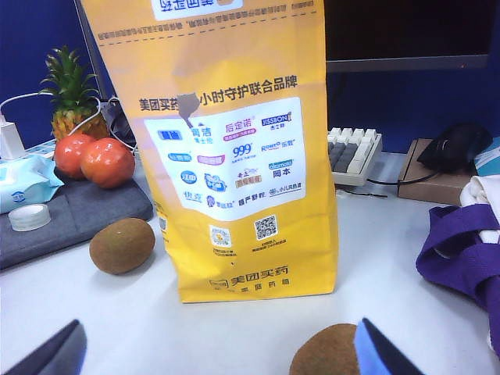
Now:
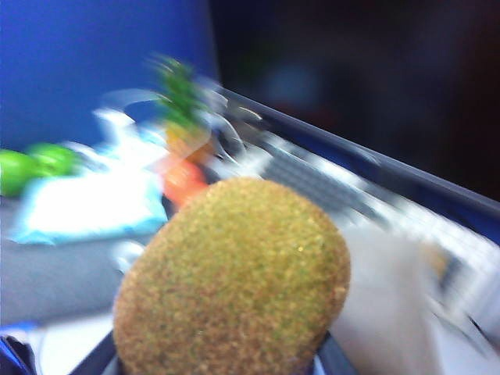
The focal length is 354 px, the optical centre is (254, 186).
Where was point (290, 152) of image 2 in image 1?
hidden
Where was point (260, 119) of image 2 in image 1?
hidden
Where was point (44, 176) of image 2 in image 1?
out of view
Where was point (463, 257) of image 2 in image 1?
[352, 143]
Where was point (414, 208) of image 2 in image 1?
hidden
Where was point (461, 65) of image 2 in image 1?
out of view
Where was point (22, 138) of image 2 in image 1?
out of view
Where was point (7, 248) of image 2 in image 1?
out of view
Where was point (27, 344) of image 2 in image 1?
out of view
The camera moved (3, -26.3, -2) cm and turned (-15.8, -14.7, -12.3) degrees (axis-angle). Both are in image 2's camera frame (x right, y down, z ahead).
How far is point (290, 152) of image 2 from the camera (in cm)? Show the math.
Same point in image 1: hidden, so can't triangulate
Depth by eye ~ 70.9 cm
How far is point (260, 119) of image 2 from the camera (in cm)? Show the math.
Same point in image 1: hidden, so can't triangulate
Depth by eye ~ 73.8 cm
